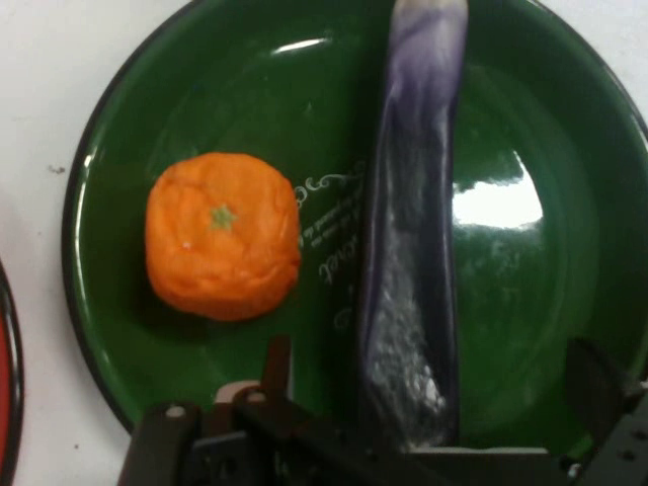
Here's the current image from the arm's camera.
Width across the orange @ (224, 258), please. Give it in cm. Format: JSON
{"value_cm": 5.2}
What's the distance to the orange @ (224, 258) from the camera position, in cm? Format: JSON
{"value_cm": 20.1}
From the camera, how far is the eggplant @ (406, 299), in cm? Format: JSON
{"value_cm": 21.4}
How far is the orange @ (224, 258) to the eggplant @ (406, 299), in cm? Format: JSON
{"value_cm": 6.5}
